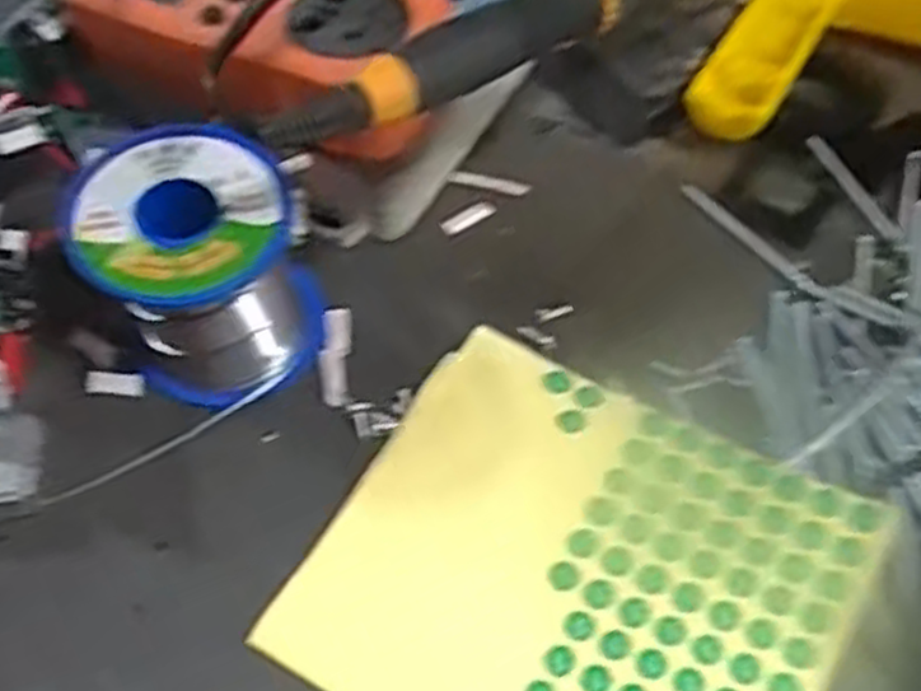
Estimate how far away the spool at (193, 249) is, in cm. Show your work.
Edge pixels: (128, 138), (286, 385)
Physical span ~ 9.6 cm
Span in pixels = sqrt((286 - 128)**2 + (385 - 138)**2) = 293 px
Focal length ~ 980 px
Distance = focal length * physical span / span in pixels = 980 * 9.6 / 293 = 32.1 cm
